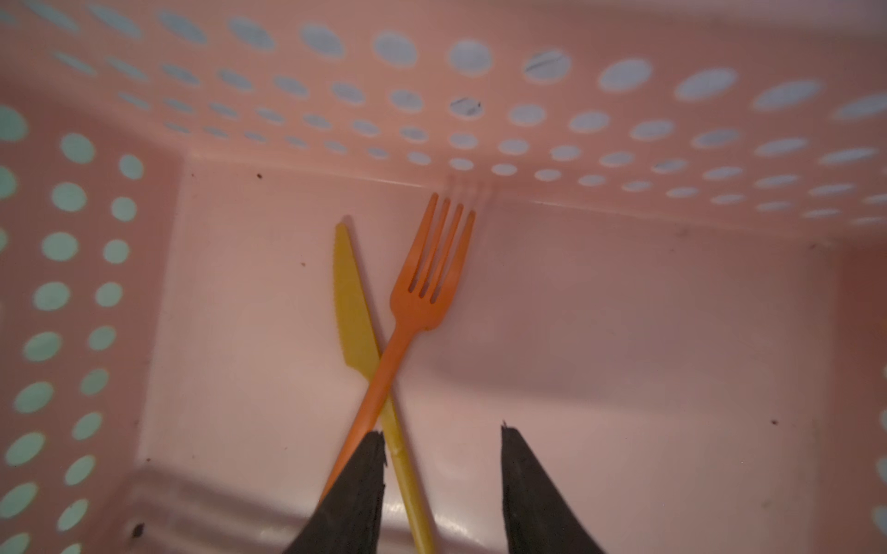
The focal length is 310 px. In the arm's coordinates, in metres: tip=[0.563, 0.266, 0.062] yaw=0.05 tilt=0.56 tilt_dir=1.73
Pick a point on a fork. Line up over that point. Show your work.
Fork: at (423, 291)
Where the gripper would land: (440, 412)
Offset right in the image ≈ -0.006 m
Offset up in the image ≈ 0.044 m
Image right, in the arm's axes = (cos(yaw), sin(yaw)) = (cos(0.05), sin(0.05)) = (0.999, 0.050)
Image up, in the arm's axes = (-sin(yaw), cos(yaw)) = (-0.050, 0.999)
Move = offset right × image right + offset up × image up = -0.006 × (0.999, 0.050) + 0.044 × (-0.050, 0.999) = (-0.008, 0.044) m
Goal = tip + move = (0.563, 0.266) + (-0.008, 0.044) = (0.555, 0.310) m
Distance to move = √((-0.008)² + 0.044²) = 0.045 m
Lined up before the move (within 0.02 m)? 0.045 ≥ 0.02, so no
